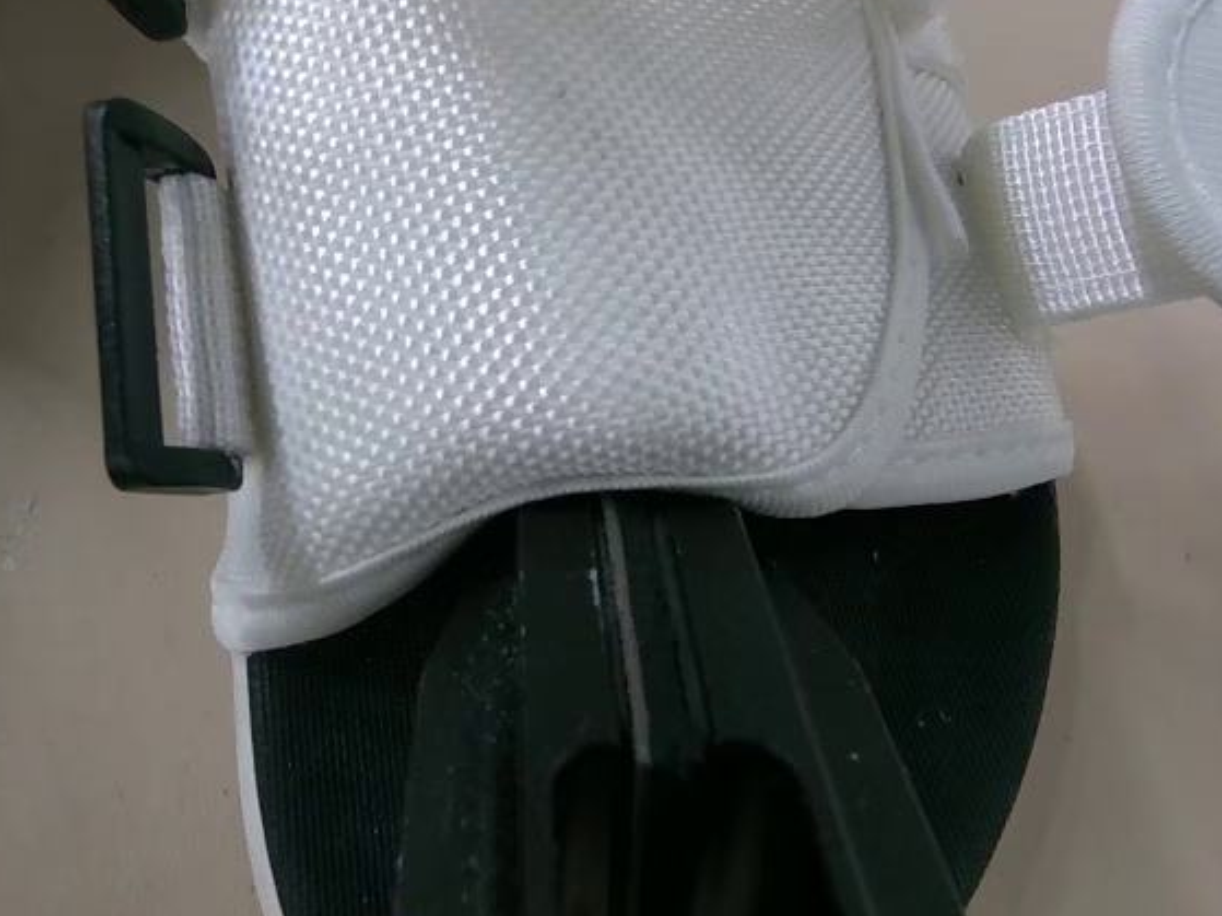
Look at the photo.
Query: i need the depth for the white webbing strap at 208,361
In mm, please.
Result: 78 mm
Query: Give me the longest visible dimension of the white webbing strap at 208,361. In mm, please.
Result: 26 mm
